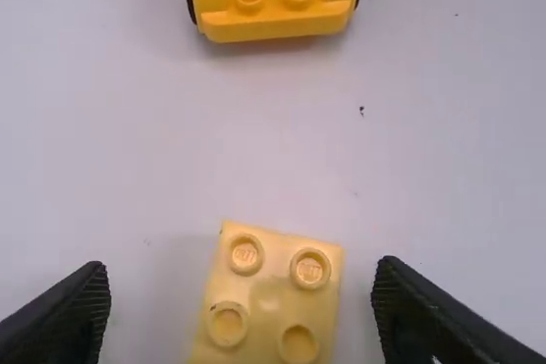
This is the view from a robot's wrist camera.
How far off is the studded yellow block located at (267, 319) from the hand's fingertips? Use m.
about 0.011 m

